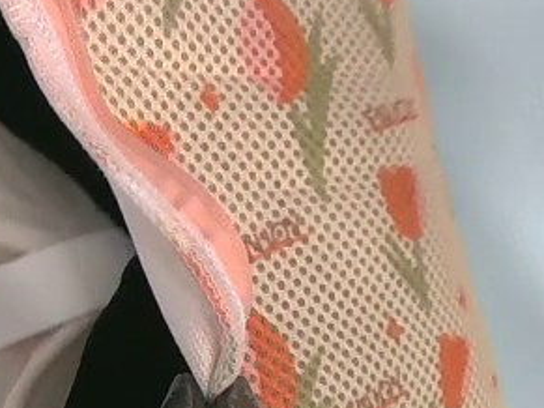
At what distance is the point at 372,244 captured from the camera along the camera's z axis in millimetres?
197

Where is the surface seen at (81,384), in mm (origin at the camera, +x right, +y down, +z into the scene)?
(-55, 52, 202)

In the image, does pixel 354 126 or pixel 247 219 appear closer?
pixel 247 219

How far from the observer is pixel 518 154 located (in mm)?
320

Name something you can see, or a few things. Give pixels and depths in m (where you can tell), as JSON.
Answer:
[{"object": "patterned lid", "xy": [309, 133], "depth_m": 0.195}, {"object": "black bra", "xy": [0, 40]}]

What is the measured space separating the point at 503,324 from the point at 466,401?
3.62 inches

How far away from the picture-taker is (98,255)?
0.212 meters

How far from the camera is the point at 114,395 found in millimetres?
200

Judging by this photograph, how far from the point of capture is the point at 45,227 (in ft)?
0.705

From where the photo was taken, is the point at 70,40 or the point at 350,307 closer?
the point at 70,40

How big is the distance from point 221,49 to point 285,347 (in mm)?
76

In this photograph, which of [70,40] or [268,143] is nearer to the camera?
[70,40]

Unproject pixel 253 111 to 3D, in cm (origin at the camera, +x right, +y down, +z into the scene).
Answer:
(-0.5, -2.3, 18.7)

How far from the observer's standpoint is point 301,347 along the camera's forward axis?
6.83 inches

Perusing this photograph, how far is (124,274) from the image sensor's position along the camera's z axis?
0.210m

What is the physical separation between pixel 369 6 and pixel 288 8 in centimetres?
3.3

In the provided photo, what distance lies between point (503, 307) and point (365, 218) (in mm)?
124

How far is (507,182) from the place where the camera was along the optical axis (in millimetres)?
313
